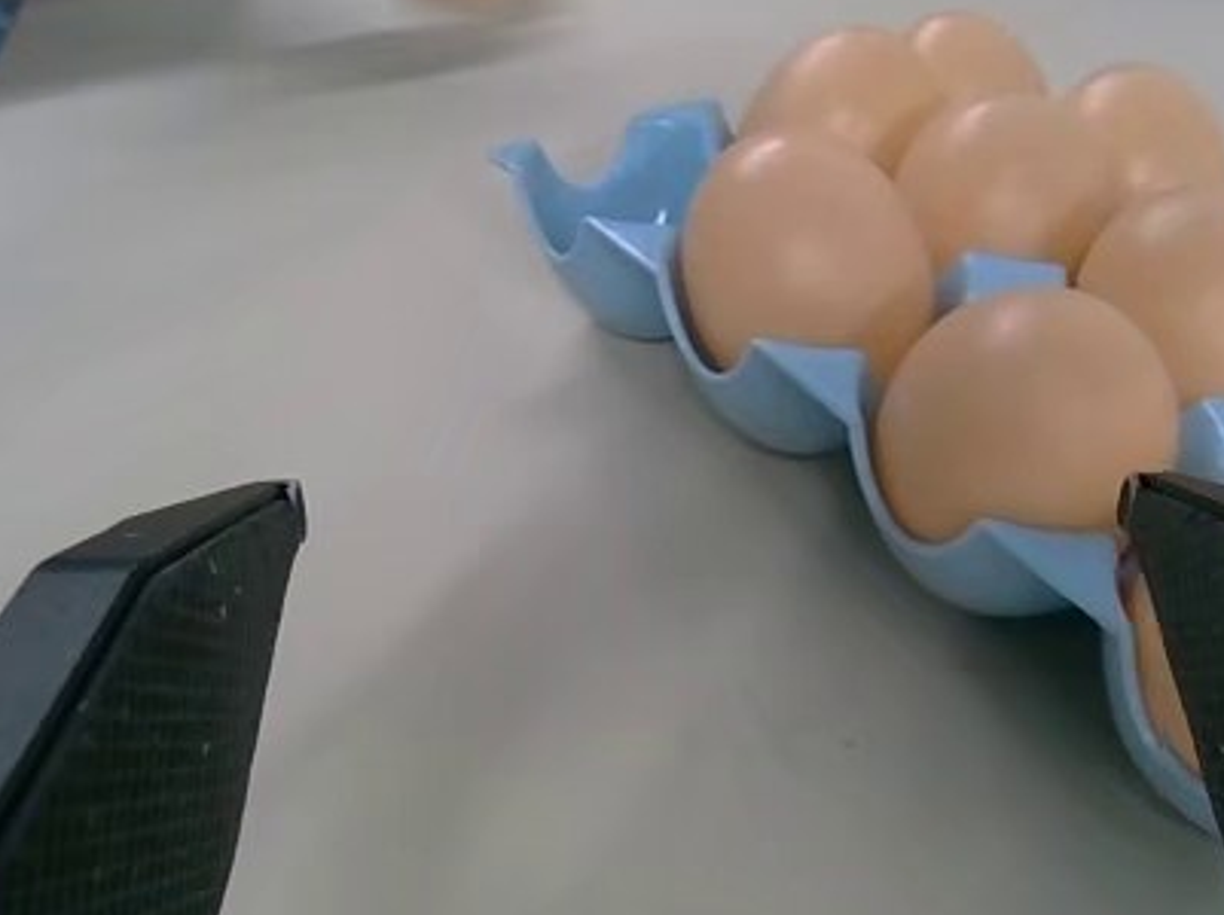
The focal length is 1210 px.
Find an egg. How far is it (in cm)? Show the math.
Position in the image: (1030, 398)
Opposite edges: (874, 424), (1172, 401)
Span in pixels = sqrt((1172 - 874)**2 + (424 - 401)**2) = 299 px
Physical span ~ 4.1 cm
Depth = focal length * physical span / span in pixels = 1210 * 4.1 / 299 = 16.6 cm
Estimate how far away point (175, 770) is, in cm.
7.5
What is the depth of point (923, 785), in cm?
16.6
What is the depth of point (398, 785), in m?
0.157
